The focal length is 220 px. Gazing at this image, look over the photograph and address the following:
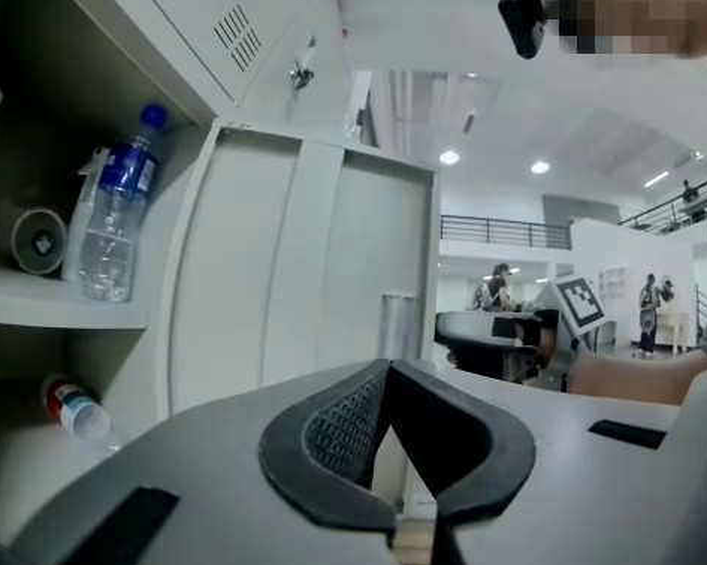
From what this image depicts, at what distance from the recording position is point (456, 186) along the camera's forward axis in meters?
5.350

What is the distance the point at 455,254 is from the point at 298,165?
6.159m

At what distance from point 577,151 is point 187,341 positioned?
6131mm

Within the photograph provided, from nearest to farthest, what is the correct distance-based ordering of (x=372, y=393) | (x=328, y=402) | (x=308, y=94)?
(x=328, y=402) → (x=372, y=393) → (x=308, y=94)

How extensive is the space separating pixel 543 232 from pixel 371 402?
664.3 cm

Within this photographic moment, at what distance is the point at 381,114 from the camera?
3.851 m

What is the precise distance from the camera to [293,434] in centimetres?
5.9

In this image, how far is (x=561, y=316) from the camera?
170 millimetres

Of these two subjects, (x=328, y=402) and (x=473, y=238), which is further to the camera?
(x=473, y=238)

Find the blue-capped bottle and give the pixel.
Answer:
(117, 220)

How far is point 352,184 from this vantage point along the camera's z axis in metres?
0.223

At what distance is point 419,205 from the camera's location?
9.28 inches

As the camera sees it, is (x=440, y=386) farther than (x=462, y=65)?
No

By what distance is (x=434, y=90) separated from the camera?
3.097 meters

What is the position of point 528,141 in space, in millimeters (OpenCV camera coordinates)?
(3518, -2852, 3269)

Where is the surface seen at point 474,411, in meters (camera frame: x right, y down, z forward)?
(0.037, 0.043, 0.062)

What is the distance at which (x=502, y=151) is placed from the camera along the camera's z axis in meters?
3.819
